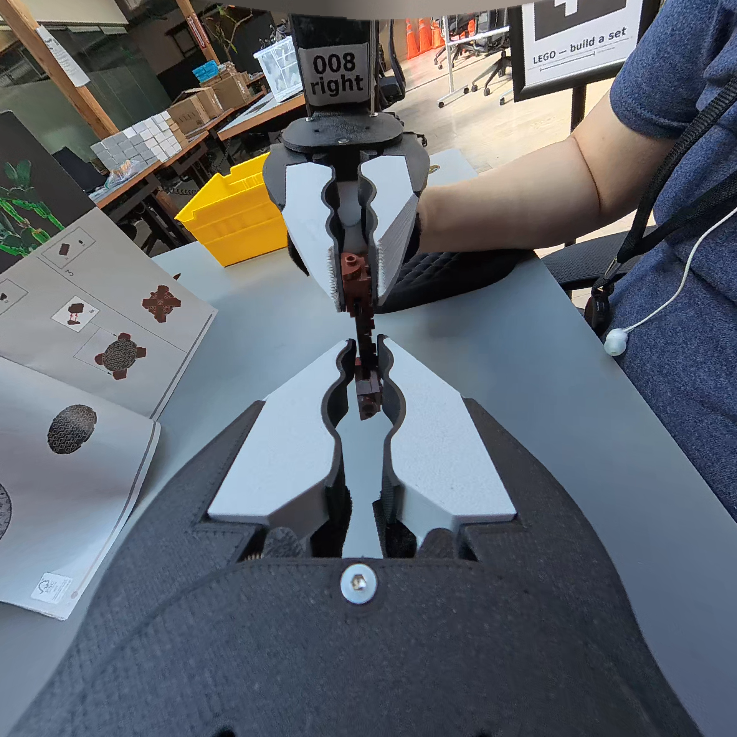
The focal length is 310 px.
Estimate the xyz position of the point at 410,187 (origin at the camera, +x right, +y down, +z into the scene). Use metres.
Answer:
(0.021, -0.090, 0.154)

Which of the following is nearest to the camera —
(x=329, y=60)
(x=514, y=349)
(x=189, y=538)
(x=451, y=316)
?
(x=189, y=538)

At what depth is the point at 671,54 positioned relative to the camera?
0.210 m

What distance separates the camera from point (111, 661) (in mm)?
43

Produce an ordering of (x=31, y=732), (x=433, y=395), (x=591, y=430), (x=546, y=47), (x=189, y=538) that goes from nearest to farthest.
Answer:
1. (x=31, y=732)
2. (x=189, y=538)
3. (x=433, y=395)
4. (x=591, y=430)
5. (x=546, y=47)

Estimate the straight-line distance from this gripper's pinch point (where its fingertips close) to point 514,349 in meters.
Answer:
0.162

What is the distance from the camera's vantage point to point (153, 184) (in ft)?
7.955

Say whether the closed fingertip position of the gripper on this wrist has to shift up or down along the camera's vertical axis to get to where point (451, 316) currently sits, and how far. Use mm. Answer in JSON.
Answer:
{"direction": "up", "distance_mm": 37}

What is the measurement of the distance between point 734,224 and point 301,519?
9.60 inches

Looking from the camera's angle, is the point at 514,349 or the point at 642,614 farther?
the point at 514,349

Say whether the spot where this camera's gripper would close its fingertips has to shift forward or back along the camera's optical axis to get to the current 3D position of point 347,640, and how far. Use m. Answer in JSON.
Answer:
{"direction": "back", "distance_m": 0.109}

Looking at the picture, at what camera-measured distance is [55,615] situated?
230mm

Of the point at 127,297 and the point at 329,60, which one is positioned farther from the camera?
the point at 127,297

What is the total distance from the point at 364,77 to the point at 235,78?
6.051 metres

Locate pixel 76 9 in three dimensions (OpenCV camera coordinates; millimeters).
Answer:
(-4394, -5418, 4661)

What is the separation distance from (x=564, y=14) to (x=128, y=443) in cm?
96.6

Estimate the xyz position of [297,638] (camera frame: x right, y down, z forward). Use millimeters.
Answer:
(-10, 39, 44)

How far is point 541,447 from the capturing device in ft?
0.666

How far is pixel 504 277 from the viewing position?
31.8 cm

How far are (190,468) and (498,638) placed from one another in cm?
7.0

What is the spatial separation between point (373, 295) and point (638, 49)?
0.315 m

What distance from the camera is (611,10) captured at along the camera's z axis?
529 mm

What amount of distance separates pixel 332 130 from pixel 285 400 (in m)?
0.177

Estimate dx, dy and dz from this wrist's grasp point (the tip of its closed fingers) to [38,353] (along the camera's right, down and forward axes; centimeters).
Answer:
(-30.6, 0.0, 13.4)

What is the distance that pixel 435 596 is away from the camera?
0.159 feet

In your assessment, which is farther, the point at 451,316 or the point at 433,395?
the point at 451,316

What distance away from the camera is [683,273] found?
193 mm
